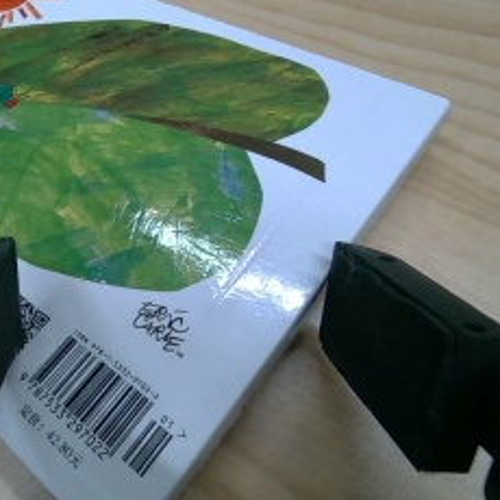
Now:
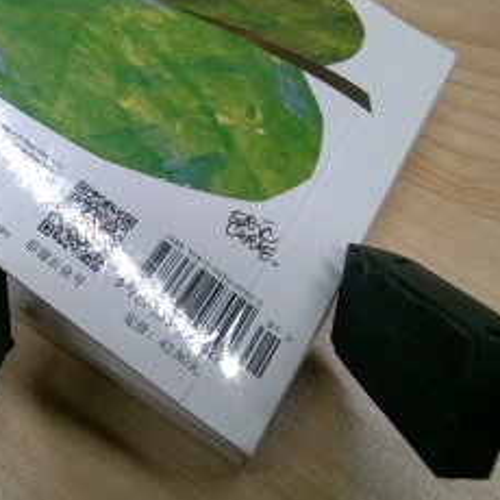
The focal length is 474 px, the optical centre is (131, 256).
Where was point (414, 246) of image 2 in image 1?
[453, 280]
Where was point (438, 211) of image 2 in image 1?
[480, 239]
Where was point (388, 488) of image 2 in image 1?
out of view
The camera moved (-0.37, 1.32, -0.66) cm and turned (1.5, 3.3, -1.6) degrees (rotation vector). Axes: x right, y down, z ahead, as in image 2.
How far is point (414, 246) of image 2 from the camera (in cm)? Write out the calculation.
Match in image 1: (453, 280)
Lens distortion: small
Without the rotation = (453, 280) rotated by (-1.5, -3.3, 1.6) degrees = (414, 300)
Disparity in y = 300 - 246 = 54 px
Pixels from centre = 300 - 256 = 44 px
Depth = (focal length * move down - pixels from centre * move ahead) / disparity = (474 * 1.32 - 44 * (-0.66)) / 54 = (625.68 - (-29.04)) / 54 = 654.72 / 54 = 12.1 cm
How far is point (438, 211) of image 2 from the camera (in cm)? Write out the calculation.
Match in image 1: (480, 239)
Lens distortion: small
Without the rotation = (480, 239) rotated by (-1.5, -3.3, 1.6) degrees = (440, 261)
Disparity in y = 261 - 211 = 50 px
Pixels from centre = 261 - 256 = 5 px
Depth = (focal length * move down - pixels from centre * move ahead) / disparity = (474 * 1.32 - 5 * (-0.66)) / 50 = (625.68 - (-3.3)) / 50 = 628.98 / 50 = 12.6 cm
